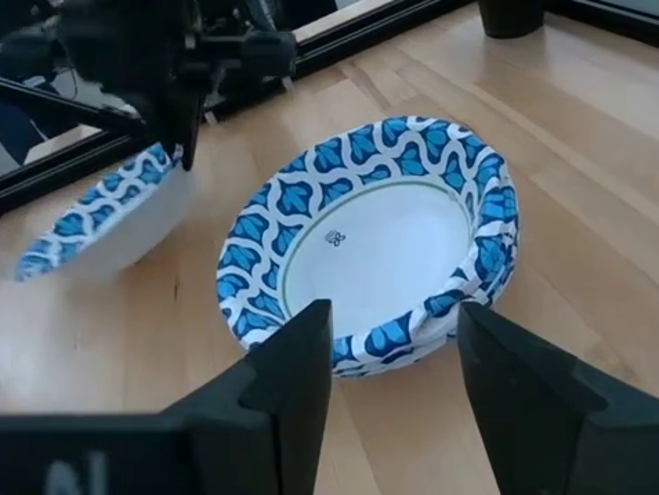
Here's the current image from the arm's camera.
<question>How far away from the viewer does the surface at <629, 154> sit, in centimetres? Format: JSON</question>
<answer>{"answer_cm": 31.3}</answer>
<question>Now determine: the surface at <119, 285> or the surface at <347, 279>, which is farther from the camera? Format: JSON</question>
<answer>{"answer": "surface at <119, 285>"}</answer>
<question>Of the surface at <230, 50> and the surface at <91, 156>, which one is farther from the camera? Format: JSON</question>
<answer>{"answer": "surface at <91, 156>"}</answer>
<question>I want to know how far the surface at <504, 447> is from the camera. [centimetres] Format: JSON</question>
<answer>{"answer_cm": 8.4}</answer>
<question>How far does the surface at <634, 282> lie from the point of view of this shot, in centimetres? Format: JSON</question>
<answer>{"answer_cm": 24.4}</answer>
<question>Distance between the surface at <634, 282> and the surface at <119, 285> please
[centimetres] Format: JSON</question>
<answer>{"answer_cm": 40.1}</answer>
